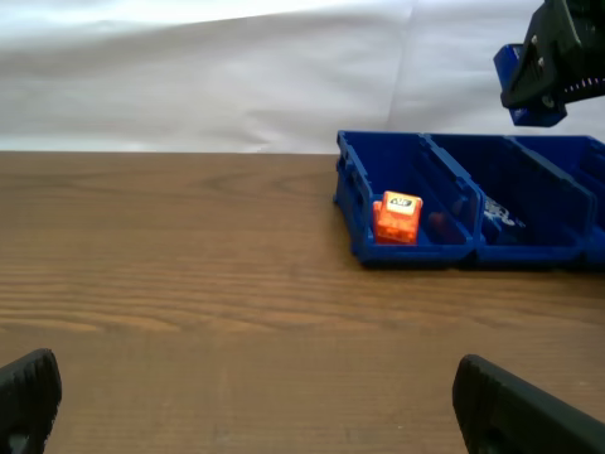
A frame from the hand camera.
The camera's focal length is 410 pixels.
**Question:** In the direction the gripper is pointing, how far off is the orange candy? Use inches.
**Answer:** 11.7 inches.

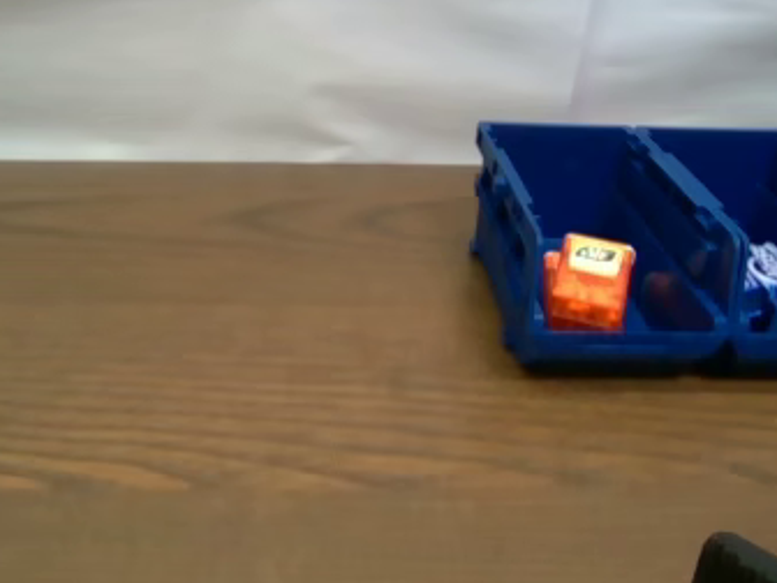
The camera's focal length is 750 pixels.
**Question:** In the direction the gripper is pointing, how far off is the orange candy? Use inches.
**Answer:** 11.5 inches.

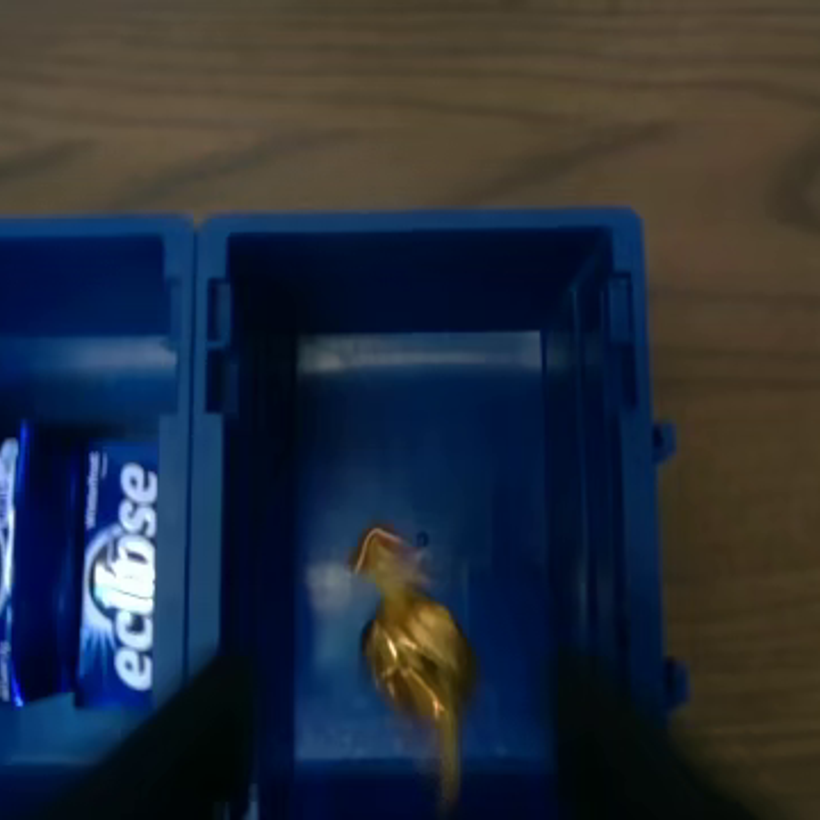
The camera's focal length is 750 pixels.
**Question:** In the direction the gripper is pointing, how far off is the blue mint box at <121, 463>? Use inches.
**Answer:** 4.1 inches.

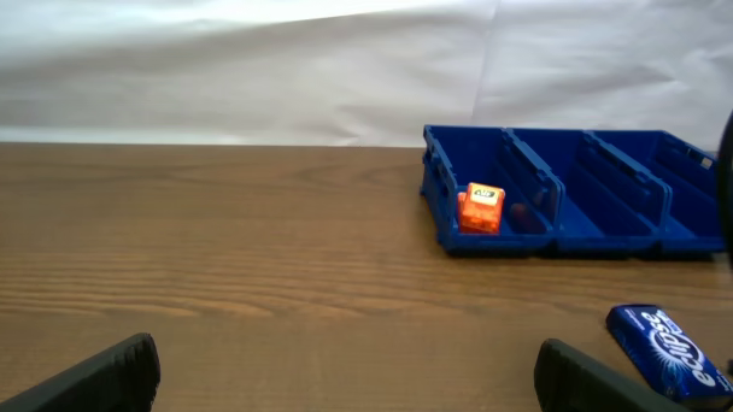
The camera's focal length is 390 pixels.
**Question:** In the direction the gripper is pointing, how far off is the blue pack? Use inches.
**Answer:** 4.9 inches.

